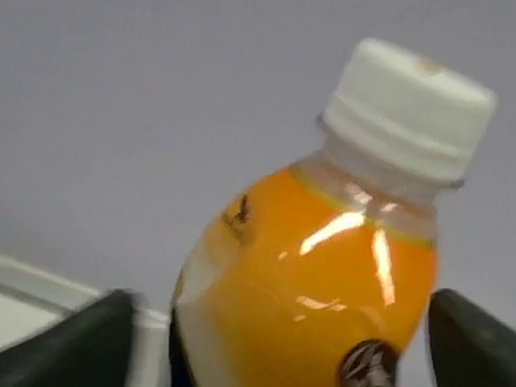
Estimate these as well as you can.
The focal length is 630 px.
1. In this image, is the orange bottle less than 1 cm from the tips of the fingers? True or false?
false
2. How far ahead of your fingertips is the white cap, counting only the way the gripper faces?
1.4 cm
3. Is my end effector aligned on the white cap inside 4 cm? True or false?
false
